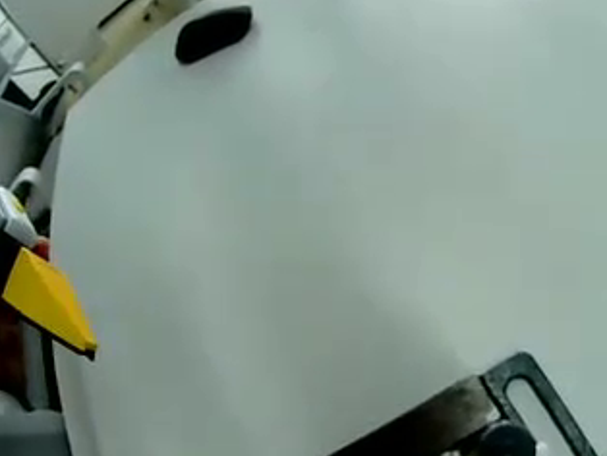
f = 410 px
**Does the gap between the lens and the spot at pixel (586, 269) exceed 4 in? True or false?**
true

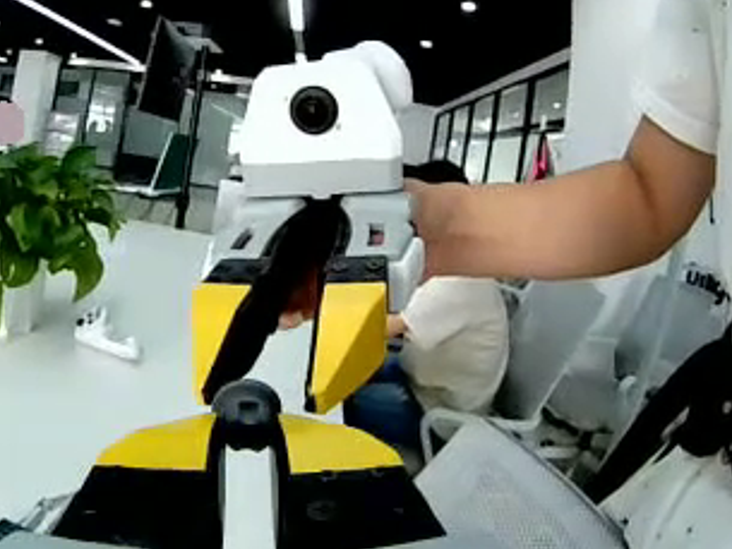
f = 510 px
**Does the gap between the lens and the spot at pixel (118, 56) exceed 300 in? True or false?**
false

